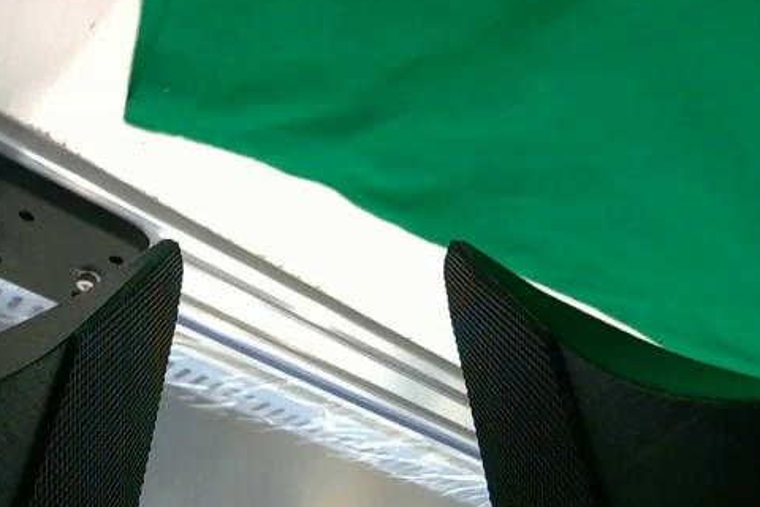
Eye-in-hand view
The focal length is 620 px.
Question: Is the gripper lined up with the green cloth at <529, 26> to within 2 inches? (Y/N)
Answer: N

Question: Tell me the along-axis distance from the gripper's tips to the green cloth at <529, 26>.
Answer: I'd say 0.069 metres.

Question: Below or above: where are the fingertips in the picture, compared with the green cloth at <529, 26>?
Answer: The fingertips appear below the green cloth at <529, 26> in the picture.

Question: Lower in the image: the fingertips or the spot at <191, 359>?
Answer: The spot at <191, 359> is lower in the image.

